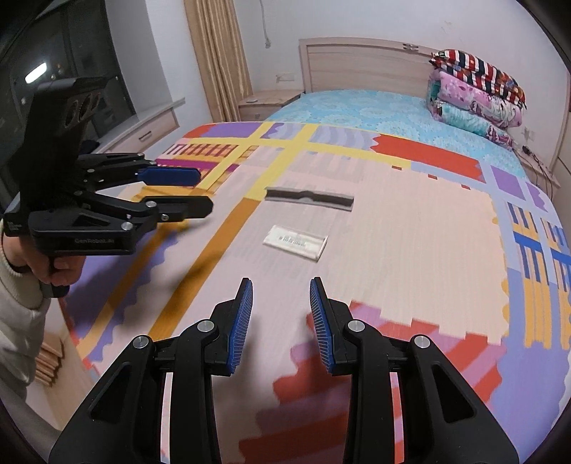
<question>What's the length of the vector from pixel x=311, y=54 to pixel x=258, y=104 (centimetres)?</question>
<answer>About 63.7 centimeters.</answer>
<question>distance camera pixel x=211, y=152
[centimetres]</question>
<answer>About 35.0 centimeters.</answer>
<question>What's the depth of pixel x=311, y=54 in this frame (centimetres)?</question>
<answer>About 136.4 centimeters.</answer>
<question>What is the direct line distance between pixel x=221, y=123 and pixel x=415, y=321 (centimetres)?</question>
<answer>About 50.0 centimeters.</answer>
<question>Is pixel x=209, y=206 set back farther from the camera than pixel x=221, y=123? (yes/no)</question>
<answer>No.</answer>
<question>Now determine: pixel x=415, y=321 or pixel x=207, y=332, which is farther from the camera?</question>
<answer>Pixel x=415, y=321.</answer>
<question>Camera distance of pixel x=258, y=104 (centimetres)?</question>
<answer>About 157.7 centimeters.</answer>
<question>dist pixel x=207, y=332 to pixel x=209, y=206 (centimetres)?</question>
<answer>About 10.8 centimeters.</answer>
